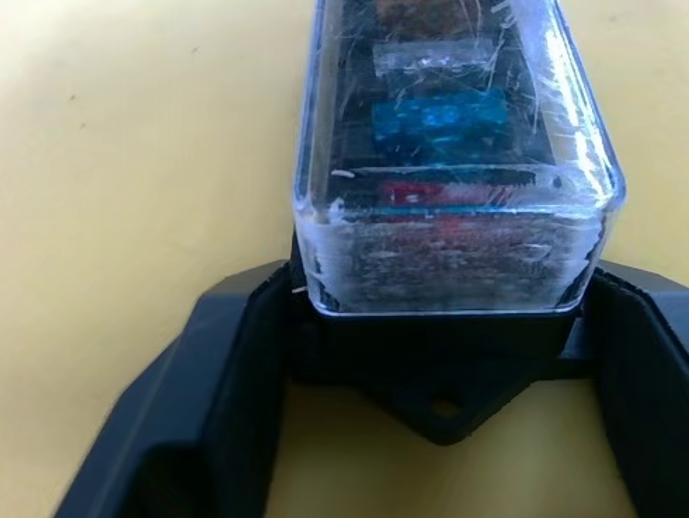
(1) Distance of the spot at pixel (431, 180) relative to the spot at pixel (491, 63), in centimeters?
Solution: 2.8
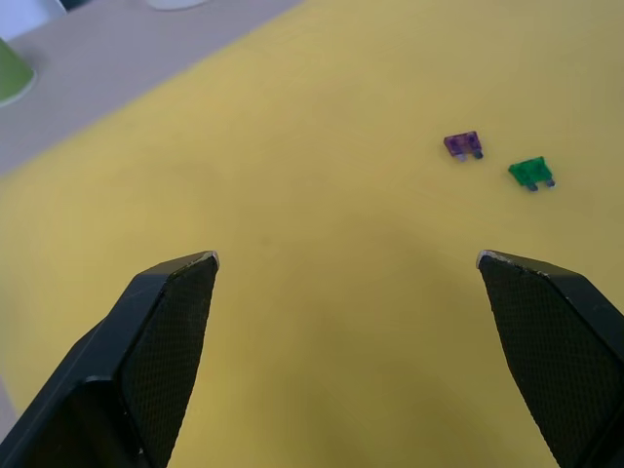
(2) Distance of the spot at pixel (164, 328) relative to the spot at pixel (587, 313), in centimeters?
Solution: 7.4
